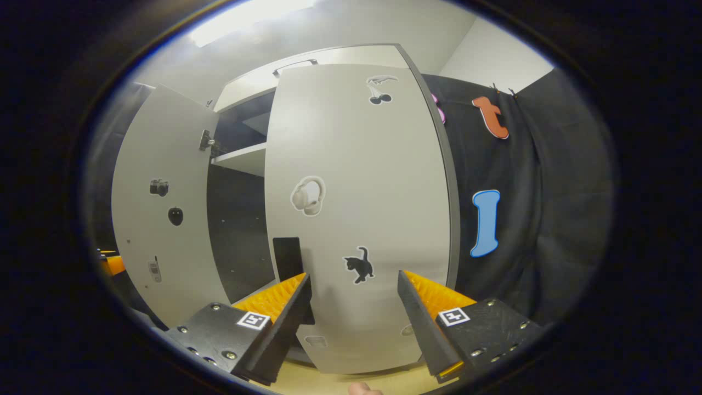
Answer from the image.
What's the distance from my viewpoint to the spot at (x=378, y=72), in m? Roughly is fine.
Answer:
approx. 0.26 m
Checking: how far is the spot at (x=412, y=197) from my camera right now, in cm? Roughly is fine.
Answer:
approx. 24 cm
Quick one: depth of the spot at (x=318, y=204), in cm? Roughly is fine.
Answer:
approx. 25 cm
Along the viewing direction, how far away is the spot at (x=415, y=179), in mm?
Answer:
approx. 244 mm
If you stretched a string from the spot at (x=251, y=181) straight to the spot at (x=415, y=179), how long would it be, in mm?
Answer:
approx. 490 mm
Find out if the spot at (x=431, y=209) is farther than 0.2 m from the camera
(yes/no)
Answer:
yes
